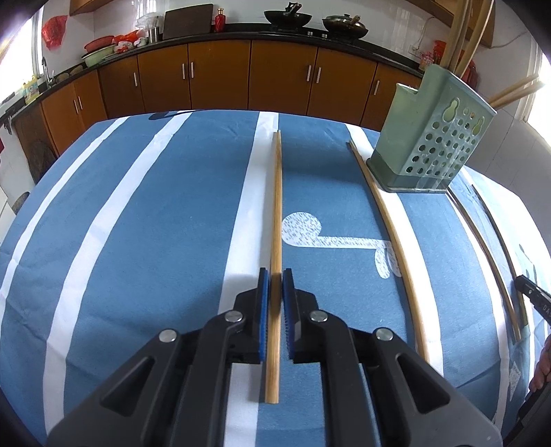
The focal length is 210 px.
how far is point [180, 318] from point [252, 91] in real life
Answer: 1336 millimeters.
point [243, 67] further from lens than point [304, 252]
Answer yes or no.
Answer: Yes.
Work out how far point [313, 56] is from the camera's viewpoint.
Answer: 927 millimeters.
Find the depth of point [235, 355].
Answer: 64 millimeters.
